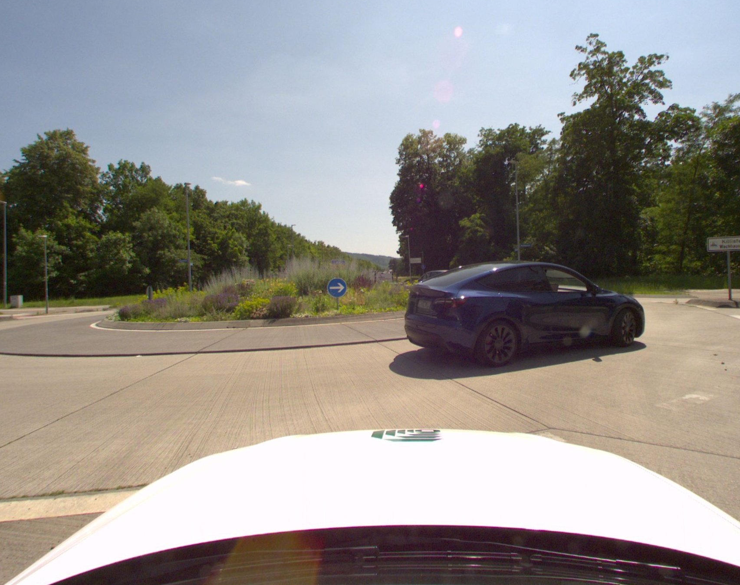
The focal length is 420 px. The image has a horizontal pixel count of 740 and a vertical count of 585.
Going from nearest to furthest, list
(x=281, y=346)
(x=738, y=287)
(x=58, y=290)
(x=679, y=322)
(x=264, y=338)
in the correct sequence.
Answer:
1. (x=281, y=346)
2. (x=264, y=338)
3. (x=679, y=322)
4. (x=738, y=287)
5. (x=58, y=290)

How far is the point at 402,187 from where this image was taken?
60.7 m

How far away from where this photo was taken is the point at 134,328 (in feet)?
40.3

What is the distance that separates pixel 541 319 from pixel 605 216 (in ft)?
96.6

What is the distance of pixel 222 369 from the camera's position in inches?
271

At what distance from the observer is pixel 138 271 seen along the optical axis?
47527 millimetres

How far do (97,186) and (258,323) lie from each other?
48263 mm

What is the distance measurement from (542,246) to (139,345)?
3577 centimetres

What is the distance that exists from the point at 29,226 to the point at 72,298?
8289 mm

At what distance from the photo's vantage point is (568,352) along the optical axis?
23.4 ft

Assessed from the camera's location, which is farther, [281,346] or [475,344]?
[281,346]

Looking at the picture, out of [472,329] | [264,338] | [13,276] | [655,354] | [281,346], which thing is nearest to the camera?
[472,329]

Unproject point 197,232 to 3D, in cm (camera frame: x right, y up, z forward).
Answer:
(-2343, 822, 5938)

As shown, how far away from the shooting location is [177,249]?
5054 cm

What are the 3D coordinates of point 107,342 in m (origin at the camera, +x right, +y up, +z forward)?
(-5.79, -1.08, 9.90)

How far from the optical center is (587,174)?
3321 centimetres

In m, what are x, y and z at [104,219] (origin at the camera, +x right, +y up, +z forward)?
(-29.08, 8.11, 48.49)

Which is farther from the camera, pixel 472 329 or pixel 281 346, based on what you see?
pixel 281 346

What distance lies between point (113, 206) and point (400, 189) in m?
36.1

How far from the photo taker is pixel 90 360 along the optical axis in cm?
817

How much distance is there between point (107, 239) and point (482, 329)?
1794 inches

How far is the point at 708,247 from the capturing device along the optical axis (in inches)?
574
